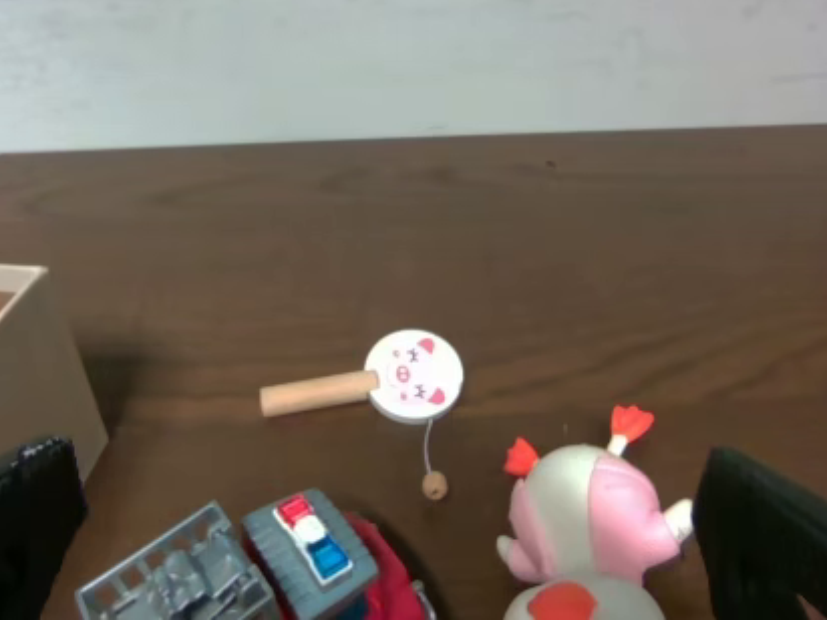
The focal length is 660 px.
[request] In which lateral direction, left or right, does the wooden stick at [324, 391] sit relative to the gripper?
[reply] left
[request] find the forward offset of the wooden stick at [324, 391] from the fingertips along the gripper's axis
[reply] 19.5 cm
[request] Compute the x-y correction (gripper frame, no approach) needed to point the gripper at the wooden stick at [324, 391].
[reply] left by 2.8 cm and down by 12.5 cm
